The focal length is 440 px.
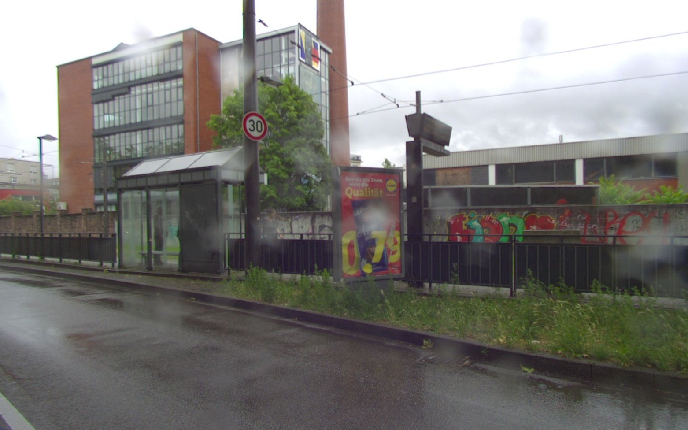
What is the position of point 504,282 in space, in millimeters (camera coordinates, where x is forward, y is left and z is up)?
(7182, -2645, -1078)

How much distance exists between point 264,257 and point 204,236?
2019mm

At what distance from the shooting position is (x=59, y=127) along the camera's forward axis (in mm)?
46483

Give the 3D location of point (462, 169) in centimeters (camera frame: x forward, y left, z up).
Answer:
(2362, -639, 238)

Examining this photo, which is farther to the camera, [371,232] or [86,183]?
[86,183]

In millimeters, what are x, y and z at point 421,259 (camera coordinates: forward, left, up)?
(7906, -1395, -774)

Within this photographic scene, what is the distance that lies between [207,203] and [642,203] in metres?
15.2

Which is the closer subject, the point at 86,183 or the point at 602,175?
the point at 602,175

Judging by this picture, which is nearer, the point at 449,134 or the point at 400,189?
the point at 400,189

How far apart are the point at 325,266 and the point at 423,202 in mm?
2414

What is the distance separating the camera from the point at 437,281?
25.3 feet

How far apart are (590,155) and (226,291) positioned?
1909 cm

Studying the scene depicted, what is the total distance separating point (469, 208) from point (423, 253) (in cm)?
984

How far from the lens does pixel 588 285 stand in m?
6.55

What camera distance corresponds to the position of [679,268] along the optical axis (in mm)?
6039

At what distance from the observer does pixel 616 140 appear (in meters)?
20.4

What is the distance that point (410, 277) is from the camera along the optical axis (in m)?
7.91

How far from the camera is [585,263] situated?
6575 millimetres

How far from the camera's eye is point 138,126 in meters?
41.4

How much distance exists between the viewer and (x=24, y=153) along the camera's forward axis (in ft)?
85.4

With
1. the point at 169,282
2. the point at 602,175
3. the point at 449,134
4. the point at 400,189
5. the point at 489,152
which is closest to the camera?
the point at 400,189

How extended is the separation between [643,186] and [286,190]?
70.2ft

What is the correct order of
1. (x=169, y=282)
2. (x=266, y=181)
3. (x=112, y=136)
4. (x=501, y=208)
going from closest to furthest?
(x=169, y=282)
(x=266, y=181)
(x=501, y=208)
(x=112, y=136)
